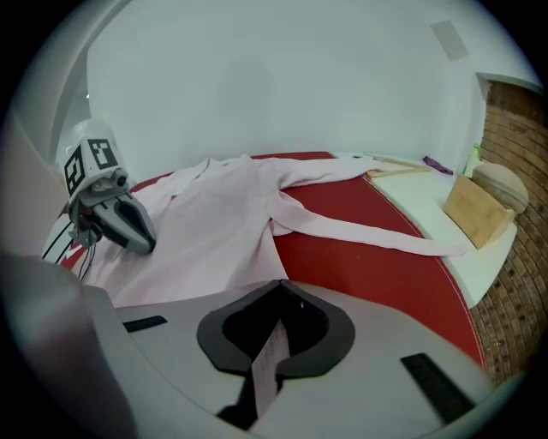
- Estimate the camera's range to the spot at (320, 265). (Unit: metres) Format: JSON
- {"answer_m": 0.12}
- Next, the distance between the spot at (391, 254) and the spot at (336, 264). (Unit: metres) Format: JSON
- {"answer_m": 0.07}
- What's the z-distance of the spot at (301, 115) from the camera? (Unit: metres) Format: JSON
- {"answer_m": 0.43}
- How far is the spot at (350, 245) from me, looking through this camera? (Unit: metres) Format: JSON
- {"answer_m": 0.14}
- Would you say the spot at (366, 231) is behind the spot at (396, 261), depth-wise, from the camera's view? Format: JSON
- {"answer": true}
- the depth at the spot at (336, 264)? (Unit: metres) Format: JSON
- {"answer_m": 0.12}
- What is the Euclidean distance between the spot at (301, 115) and the spot at (396, 261)? (Unit: metres) Format: JSON
- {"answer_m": 0.56}
